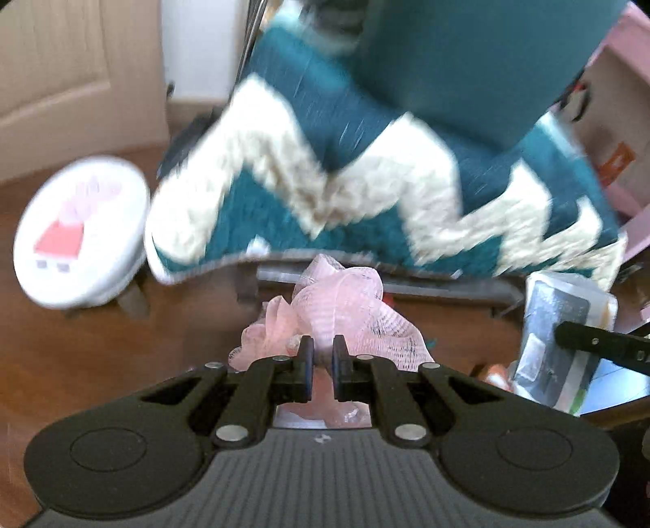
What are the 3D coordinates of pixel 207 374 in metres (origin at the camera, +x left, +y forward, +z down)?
(0.035, 0.086, 0.033)

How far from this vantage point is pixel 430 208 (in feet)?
0.904

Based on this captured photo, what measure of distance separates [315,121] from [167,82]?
0.659 metres

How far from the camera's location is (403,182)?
9.86 inches

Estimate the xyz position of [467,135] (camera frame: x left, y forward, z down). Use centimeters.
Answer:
(-14.5, 25.5, -13.2)

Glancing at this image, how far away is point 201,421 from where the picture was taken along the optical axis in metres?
0.067

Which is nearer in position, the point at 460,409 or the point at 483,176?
the point at 460,409

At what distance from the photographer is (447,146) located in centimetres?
24.2

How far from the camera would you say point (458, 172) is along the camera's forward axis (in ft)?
0.791

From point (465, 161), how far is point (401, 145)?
67mm

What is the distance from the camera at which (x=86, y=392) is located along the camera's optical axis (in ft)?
1.274

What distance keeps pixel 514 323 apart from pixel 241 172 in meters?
0.709

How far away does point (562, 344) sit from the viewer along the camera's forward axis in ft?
0.499

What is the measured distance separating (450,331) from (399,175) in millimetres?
453

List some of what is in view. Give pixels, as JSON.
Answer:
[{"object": "pink mesh net", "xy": [341, 309]}, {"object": "beige door", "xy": [61, 73]}]

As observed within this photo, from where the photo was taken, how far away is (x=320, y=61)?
0.894 feet

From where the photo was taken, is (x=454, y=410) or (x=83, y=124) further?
(x=83, y=124)

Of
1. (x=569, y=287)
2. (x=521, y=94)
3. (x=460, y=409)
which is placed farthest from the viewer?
(x=521, y=94)
